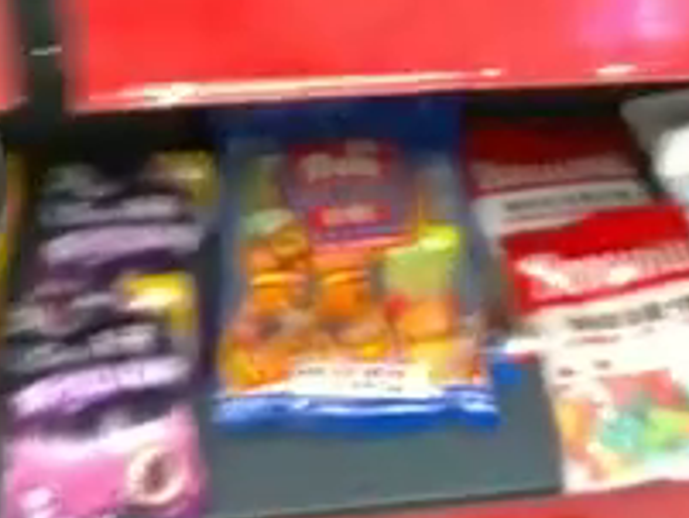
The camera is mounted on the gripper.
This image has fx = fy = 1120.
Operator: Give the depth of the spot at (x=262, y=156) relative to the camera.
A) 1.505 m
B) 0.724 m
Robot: B
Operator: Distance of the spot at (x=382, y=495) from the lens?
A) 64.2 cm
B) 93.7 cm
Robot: A
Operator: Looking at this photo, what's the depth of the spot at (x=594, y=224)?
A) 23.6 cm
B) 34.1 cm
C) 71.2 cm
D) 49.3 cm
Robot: C
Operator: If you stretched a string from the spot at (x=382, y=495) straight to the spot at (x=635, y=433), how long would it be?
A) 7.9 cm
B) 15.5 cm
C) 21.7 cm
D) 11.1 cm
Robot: B
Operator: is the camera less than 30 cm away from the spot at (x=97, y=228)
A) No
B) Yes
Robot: A
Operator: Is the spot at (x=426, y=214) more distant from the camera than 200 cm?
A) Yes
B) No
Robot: B
